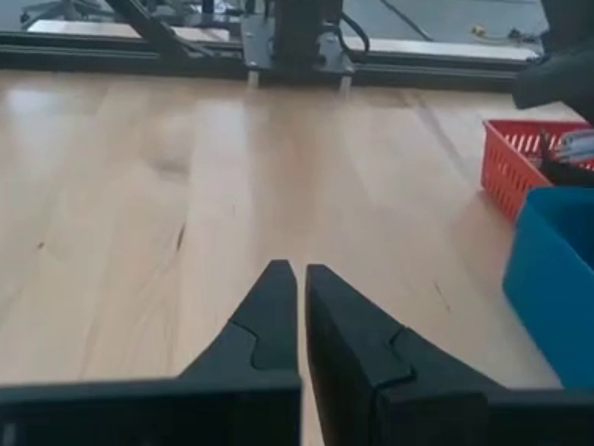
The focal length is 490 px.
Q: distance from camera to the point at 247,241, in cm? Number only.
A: 33.4
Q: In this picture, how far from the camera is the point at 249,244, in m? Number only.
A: 0.331
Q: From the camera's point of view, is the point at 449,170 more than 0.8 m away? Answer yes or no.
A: no
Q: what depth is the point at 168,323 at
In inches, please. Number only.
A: 10.6
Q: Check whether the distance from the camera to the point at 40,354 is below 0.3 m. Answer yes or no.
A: yes
